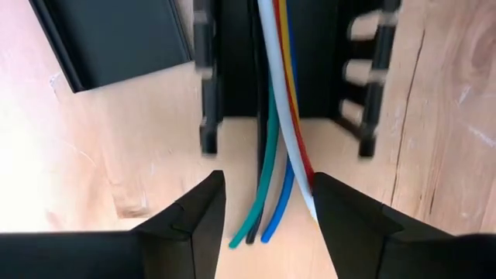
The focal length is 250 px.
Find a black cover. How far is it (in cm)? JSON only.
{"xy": [118, 41], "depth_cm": 10.5}
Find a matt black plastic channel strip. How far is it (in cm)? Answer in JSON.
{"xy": [229, 68], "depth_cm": 10.3}
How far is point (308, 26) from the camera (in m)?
0.099
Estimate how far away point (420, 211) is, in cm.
13.5
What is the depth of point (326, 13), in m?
0.098
